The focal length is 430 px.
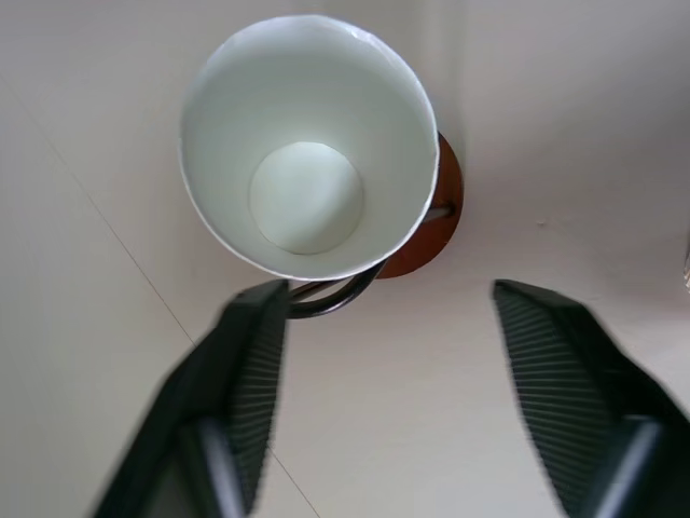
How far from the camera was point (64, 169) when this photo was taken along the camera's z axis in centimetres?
36.6

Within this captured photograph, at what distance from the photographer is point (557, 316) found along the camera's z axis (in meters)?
0.076

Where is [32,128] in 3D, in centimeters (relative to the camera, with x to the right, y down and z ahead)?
(-27.8, -11.8, 36.9)

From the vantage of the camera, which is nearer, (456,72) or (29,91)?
(456,72)

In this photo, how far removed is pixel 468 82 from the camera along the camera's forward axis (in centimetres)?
24.3

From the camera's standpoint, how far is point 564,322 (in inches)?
2.92

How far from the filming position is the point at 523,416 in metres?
0.089

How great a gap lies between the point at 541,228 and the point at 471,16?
0.127 meters

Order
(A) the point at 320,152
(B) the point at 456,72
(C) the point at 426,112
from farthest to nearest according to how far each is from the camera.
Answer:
(B) the point at 456,72
(A) the point at 320,152
(C) the point at 426,112

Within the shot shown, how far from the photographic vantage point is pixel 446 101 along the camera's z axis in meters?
0.249

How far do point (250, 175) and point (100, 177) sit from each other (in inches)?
9.28

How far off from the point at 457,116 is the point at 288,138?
4.53 inches

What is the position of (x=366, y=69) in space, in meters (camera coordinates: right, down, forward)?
(0.006, -0.061, 0.134)

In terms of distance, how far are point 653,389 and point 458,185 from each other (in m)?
0.199

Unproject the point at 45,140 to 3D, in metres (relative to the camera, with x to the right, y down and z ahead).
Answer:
(-0.265, -0.106, 0.367)

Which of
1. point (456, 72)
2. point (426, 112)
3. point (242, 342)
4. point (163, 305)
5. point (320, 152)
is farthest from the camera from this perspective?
point (163, 305)

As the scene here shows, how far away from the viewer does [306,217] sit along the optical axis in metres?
0.199

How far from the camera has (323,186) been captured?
197 mm

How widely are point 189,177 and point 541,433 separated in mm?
117

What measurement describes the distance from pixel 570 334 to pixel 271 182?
0.494ft

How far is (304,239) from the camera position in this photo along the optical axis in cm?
20.1

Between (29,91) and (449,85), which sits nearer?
(449,85)
